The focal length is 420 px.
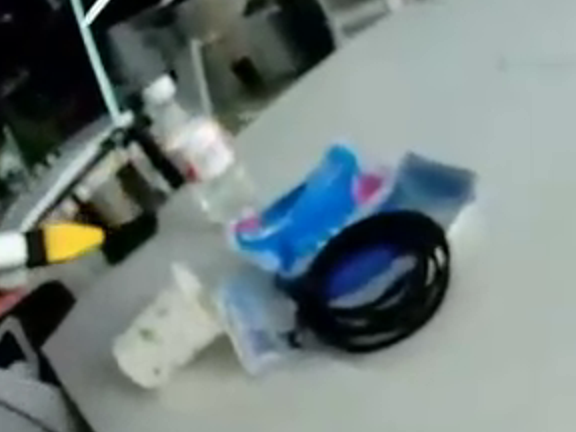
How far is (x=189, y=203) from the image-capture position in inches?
23.62

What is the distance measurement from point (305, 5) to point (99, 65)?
3.268m

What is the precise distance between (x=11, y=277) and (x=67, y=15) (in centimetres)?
49.8

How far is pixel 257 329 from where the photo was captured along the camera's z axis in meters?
0.290

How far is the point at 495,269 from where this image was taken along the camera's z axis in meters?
0.241

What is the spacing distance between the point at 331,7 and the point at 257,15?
154.4cm

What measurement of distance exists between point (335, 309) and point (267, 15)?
411.4 cm

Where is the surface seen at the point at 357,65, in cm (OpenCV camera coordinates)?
(12.2, -28.3, 74.9)

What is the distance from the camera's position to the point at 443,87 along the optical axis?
19.39 inches

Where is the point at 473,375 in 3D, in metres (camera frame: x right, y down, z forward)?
(0.095, 0.081, 0.195)

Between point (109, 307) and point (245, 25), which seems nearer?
point (109, 307)

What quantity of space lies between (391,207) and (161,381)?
0.738 ft

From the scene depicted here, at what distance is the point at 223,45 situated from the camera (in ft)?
13.688

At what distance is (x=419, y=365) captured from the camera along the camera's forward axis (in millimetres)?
218

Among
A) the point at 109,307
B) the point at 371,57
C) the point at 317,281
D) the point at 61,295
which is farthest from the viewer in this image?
the point at 61,295

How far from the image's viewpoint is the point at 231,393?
27.3 cm

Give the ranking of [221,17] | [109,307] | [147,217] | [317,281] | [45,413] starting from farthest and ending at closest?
[221,17] > [147,217] > [109,307] > [45,413] > [317,281]

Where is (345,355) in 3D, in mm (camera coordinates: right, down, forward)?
(35, 85, 250)

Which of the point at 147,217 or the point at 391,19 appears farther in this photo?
the point at 391,19

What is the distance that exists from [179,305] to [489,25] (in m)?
0.664

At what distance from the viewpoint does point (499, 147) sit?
1.114 feet

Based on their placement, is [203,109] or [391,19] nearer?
[391,19]

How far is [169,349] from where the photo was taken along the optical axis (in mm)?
294
